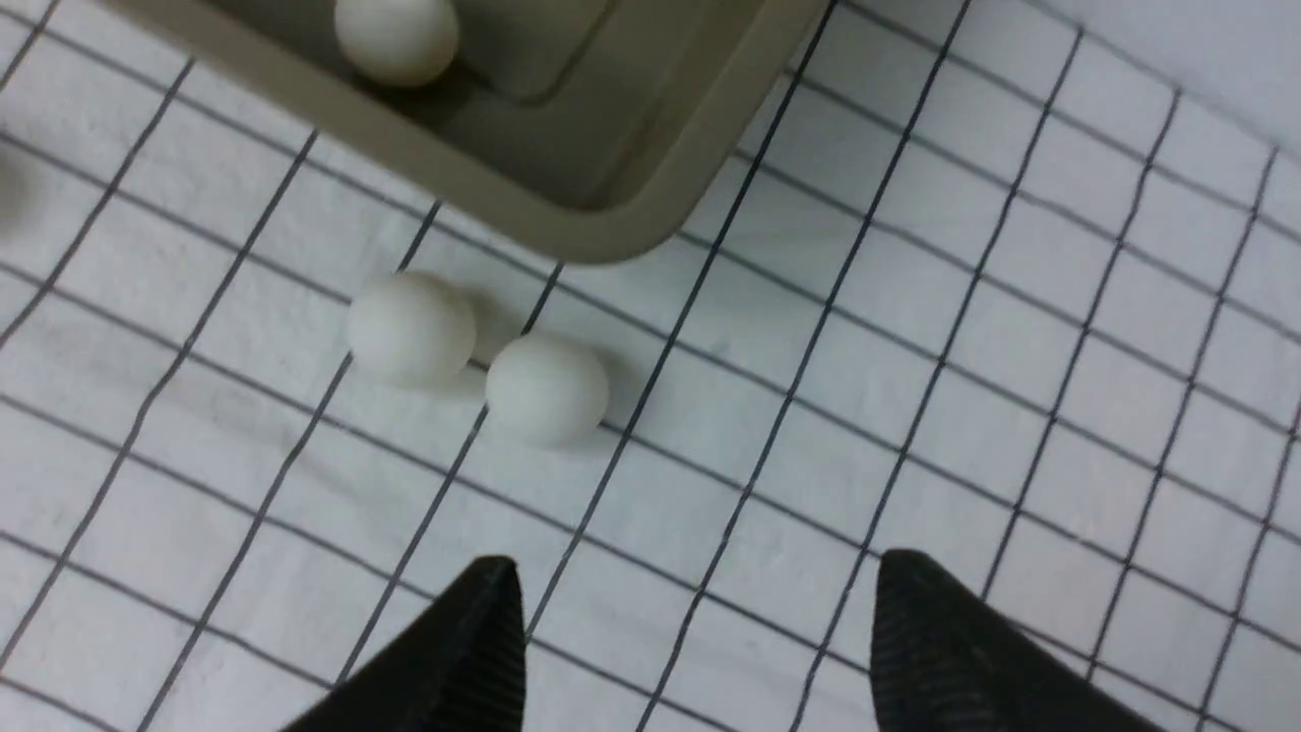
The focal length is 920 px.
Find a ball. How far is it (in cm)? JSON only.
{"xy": [409, 313], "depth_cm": 28.7}
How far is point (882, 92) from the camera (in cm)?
36.5
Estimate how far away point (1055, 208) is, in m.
0.370
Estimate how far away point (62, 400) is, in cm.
29.9
